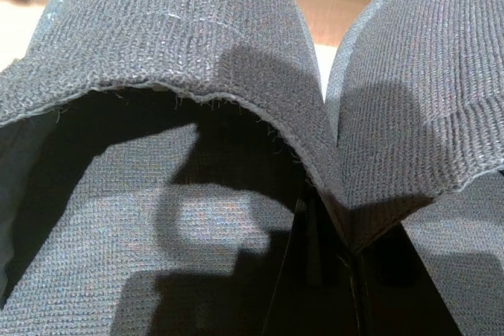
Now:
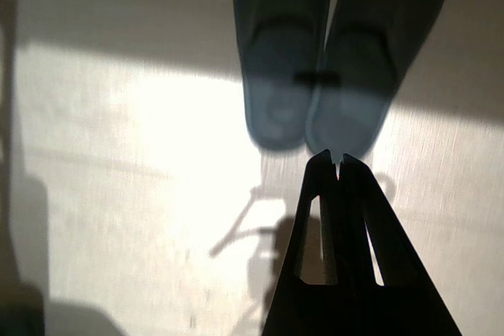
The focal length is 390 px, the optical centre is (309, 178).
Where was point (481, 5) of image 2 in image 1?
out of view
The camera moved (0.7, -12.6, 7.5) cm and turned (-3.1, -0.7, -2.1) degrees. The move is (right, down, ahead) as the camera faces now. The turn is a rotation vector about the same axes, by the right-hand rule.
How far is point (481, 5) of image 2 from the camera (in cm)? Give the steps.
Match in image 1: out of view, so can't triangulate
Depth by eye ≈ 43.5 cm
